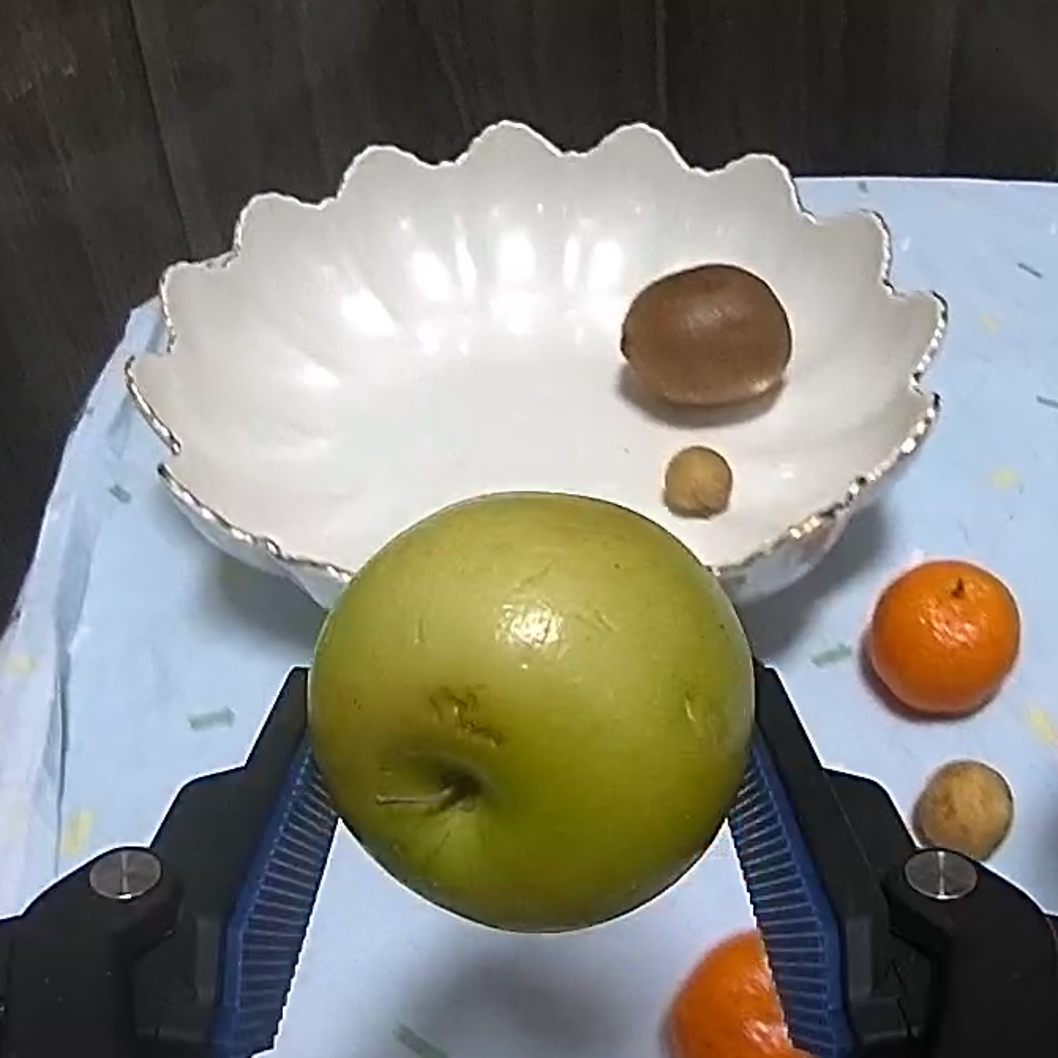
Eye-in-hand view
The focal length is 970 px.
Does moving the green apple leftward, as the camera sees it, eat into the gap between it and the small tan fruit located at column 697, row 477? No.
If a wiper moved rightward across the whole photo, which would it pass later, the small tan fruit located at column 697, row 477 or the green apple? The small tan fruit.
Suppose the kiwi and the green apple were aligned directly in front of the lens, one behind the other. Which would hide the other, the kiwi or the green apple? The green apple.
